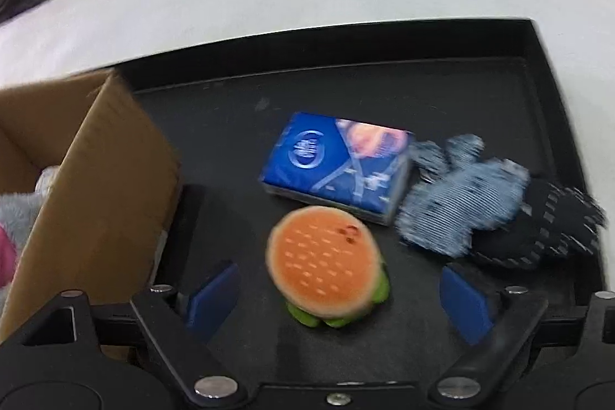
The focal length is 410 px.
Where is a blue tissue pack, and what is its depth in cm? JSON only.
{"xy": [335, 170], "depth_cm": 21.1}
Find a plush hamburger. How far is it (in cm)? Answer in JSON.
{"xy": [324, 261], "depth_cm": 17.7}
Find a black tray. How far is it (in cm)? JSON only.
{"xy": [537, 81], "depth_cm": 23.5}
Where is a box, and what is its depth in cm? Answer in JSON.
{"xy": [106, 164], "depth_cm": 16.7}
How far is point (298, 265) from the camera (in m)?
0.179
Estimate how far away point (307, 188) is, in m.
0.210
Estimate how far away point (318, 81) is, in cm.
28.0
